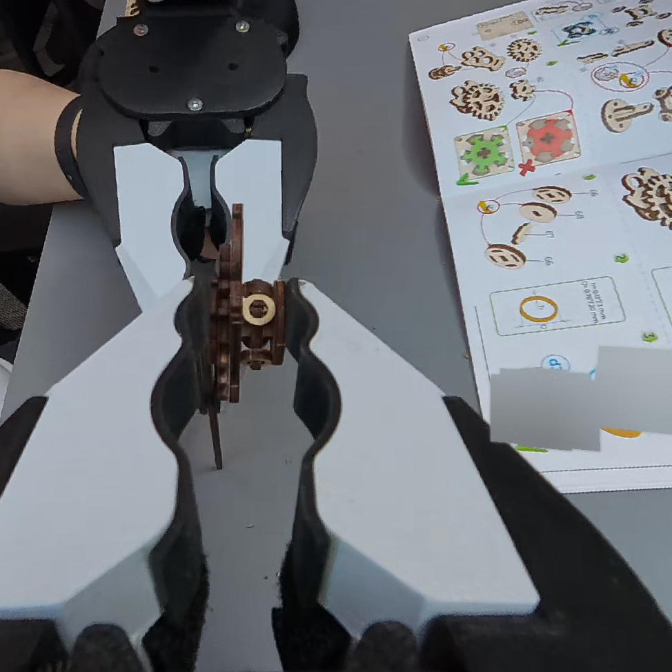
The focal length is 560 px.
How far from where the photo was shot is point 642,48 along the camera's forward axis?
298 millimetres

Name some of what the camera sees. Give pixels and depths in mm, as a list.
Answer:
- instruction sheet (666, 244): 254 mm
- gear assembly (254, 309): 141 mm

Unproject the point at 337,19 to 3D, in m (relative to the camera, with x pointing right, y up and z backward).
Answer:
(-0.003, 0.231, -0.408)

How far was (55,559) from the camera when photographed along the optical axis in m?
0.06

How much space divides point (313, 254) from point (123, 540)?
0.787 feet

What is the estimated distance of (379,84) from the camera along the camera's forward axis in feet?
1.18

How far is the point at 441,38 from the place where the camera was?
1.186ft

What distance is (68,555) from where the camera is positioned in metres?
0.06

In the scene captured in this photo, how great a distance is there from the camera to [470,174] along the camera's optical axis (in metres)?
0.29

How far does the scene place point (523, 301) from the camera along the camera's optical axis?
0.26 m

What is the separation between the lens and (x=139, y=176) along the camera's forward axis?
0.637 feet

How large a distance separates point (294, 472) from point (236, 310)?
0.12m

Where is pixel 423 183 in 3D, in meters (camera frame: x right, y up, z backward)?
(0.043, 0.081, -0.307)
